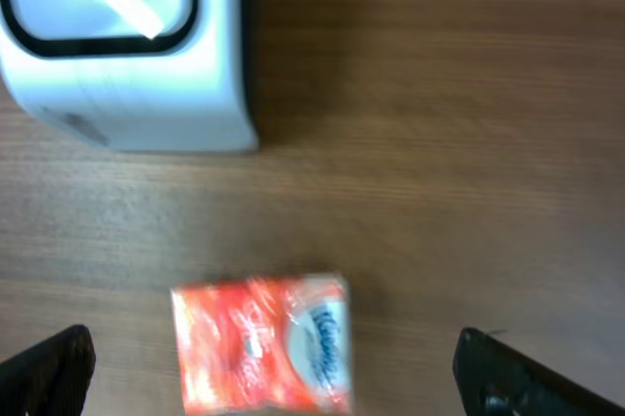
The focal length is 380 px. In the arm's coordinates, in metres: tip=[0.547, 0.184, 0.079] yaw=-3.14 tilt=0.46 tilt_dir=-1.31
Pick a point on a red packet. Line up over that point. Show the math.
Red packet: at (260, 327)
Where the gripper would land: (291, 297)
Error right in the picture ≈ -0.012 m
Error up in the picture ≈ -0.013 m
Picture right, in the arm's axes = (cos(yaw), sin(yaw)) = (cos(-3.14), sin(-3.14)) = (-1.000, -0.002)
Picture up, in the arm's axes = (-sin(yaw), cos(yaw)) = (0.002, -1.000)
Move = error right × picture right + error up × picture up = -0.012 × (-1.000, -0.002) + (-0.013) × (0.002, -1.000) = (0.012, 0.013) m
Target = tip + move = (0.547, 0.184) + (0.012, 0.013) = (0.559, 0.197) m
Length of the move = √(0.012² + 0.013²) = 0.018 m
Lined up before moving (within 0.02 m)? 0.018 < 0.02, so yes
